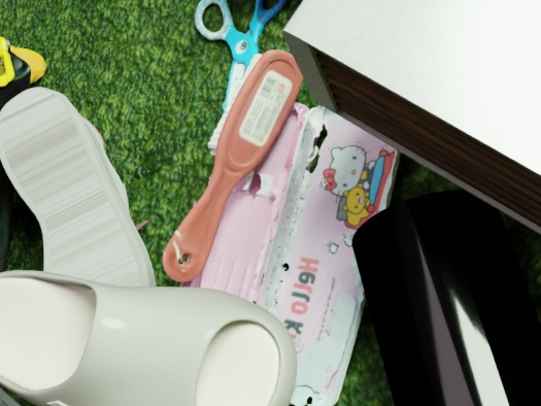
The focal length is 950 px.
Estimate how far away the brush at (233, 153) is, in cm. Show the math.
Opposite edges: (290, 53), (170, 279)
True span across the line of sight ≈ 17.5 cm
Span in the image = √((290 - 170)² + (279 - 53)²) = 256 px
Distance = focal length · true span / span in the image = 950 · 17.5 / 256 = 64.9 cm
